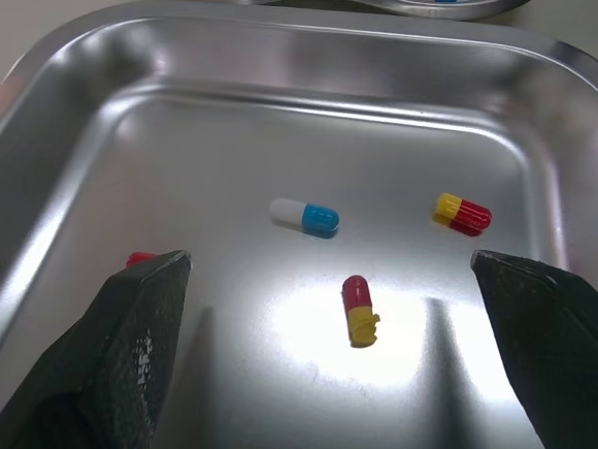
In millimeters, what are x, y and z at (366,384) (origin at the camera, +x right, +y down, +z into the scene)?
(19, 44, 111)

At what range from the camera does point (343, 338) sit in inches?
4.61

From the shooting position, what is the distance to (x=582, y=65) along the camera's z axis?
0.425 ft

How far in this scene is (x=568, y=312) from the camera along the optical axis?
6.6 centimetres

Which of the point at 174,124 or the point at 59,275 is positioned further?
the point at 174,124

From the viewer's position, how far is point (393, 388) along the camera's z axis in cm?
11.0

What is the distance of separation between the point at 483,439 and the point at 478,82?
0.12 m

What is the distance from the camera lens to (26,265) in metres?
0.13

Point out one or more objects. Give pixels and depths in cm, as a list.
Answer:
- blue-white capsule [305,216]: 13.1 cm
- red-yellow capsule [358,311]: 11.5 cm

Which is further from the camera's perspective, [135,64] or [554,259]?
[135,64]

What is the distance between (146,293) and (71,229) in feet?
0.29

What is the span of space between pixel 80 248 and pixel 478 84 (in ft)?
0.50

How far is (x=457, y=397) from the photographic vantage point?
0.357 feet

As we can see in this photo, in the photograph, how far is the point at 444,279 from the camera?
125mm

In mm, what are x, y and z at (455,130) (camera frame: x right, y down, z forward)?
(59, -35, 151)

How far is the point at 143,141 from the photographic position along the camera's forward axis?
6.32 inches

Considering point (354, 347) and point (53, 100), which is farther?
point (53, 100)

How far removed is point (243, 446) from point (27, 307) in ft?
0.27
